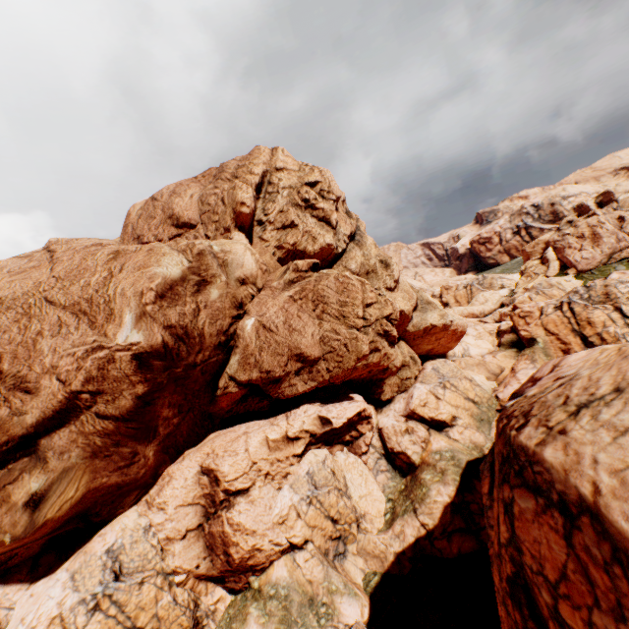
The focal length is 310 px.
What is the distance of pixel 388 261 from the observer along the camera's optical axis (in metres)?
28.2

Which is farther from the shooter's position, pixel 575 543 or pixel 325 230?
pixel 325 230

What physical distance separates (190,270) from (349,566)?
21526 mm

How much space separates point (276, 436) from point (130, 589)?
10173 mm

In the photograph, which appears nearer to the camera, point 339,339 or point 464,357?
point 339,339

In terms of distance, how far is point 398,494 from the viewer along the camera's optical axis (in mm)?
24438

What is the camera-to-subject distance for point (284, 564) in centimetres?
1880

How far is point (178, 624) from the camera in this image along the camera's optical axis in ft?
53.5

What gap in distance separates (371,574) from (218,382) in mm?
15835

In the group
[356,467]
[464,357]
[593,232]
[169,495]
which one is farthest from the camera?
[593,232]

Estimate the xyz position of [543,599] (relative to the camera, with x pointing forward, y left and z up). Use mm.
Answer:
(6660, -4860, -6025)

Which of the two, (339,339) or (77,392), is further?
(339,339)

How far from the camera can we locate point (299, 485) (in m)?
20.8

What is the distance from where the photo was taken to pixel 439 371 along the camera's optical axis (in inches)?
1137

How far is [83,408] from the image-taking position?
14898 millimetres

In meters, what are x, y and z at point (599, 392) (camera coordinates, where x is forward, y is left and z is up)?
(7.20, -6.51, -1.79)

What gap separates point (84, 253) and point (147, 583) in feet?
56.9

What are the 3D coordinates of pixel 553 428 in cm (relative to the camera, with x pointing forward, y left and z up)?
(741, -564, -270)

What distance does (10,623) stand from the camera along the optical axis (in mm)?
14586

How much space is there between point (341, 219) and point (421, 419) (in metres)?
19.1

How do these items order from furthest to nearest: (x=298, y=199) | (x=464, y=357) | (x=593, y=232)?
(x=593, y=232), (x=464, y=357), (x=298, y=199)

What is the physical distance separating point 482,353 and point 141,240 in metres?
36.7

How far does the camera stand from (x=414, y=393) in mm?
27250
